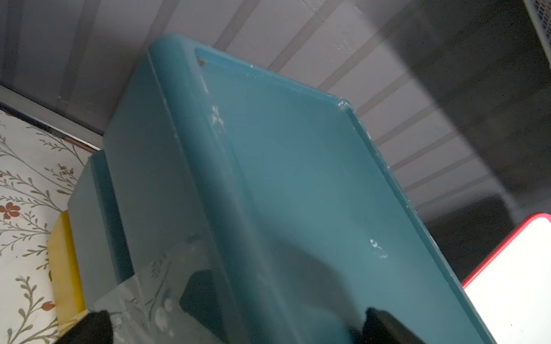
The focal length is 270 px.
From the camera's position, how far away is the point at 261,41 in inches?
10.21

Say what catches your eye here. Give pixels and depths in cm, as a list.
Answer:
- teal cabinet (286,183): 10.7 cm

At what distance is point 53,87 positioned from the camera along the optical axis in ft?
0.857

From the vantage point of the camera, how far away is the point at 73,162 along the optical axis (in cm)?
25.5

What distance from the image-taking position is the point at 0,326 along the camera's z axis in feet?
0.535

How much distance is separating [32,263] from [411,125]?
41.3 centimetres

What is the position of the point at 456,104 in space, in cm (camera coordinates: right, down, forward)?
(19.7, -7.1, 33.4)

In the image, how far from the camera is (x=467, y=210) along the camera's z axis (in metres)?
0.481

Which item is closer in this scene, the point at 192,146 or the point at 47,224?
the point at 192,146

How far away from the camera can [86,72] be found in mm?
255

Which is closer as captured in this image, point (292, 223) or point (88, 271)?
point (292, 223)

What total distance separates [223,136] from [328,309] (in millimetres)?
61

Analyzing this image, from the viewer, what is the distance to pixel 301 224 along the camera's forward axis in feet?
0.328

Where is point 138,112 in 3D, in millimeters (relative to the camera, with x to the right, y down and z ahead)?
(-55, -22, 100)

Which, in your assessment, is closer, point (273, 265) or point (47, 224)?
point (273, 265)

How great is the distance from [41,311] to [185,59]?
225 millimetres

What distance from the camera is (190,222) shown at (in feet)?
0.258
